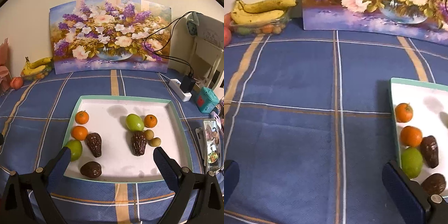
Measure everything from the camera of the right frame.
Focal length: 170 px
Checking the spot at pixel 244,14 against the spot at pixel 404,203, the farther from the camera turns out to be the spot at pixel 244,14.
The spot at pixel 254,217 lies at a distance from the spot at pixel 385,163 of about two hundred fourteen millimetres.
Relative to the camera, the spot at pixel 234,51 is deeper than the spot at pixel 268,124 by one hundred eighteen millimetres.
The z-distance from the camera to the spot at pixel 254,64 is three hundred sixty-eight millimetres.
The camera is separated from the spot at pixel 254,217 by one hundred ninety millimetres.
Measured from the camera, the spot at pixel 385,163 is two hundred fifty-nine millimetres away.
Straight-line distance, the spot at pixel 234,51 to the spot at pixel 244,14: one hundred thirty-five millimetres.
